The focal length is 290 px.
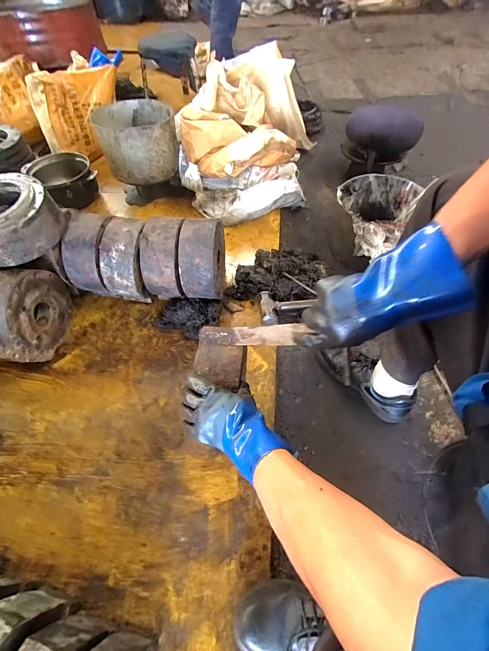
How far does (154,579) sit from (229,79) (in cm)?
163.1

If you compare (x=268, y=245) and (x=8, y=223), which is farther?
(x=268, y=245)

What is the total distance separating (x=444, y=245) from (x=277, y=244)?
2.464 feet

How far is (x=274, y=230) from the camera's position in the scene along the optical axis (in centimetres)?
107.1

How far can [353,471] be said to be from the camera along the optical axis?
62.6cm

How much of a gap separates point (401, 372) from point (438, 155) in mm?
1438

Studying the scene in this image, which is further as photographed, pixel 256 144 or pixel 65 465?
pixel 256 144

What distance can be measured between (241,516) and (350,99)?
2227 millimetres

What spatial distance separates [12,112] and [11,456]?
139.2cm

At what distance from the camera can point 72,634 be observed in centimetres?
40.4

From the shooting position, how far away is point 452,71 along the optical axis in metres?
1.858

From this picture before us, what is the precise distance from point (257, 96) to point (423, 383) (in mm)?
1121

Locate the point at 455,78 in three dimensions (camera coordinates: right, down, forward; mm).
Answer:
(1321, -1549, 1807)

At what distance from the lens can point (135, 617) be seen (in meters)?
0.492

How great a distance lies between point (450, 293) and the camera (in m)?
0.319

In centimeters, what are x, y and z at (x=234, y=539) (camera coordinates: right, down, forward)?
(-2.0, 40.9, 55.1)

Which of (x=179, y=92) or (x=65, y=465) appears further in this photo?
(x=179, y=92)

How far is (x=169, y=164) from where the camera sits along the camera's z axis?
3.403 ft

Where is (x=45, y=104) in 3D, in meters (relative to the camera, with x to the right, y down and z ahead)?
(-0.748, -0.833, 1.087)

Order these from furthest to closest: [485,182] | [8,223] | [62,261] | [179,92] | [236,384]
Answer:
[179,92] > [62,261] > [8,223] > [236,384] > [485,182]

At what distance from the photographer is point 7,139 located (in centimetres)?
105.3

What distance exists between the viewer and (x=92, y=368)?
29.65 inches

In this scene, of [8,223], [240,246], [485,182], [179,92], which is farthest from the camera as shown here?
[179,92]
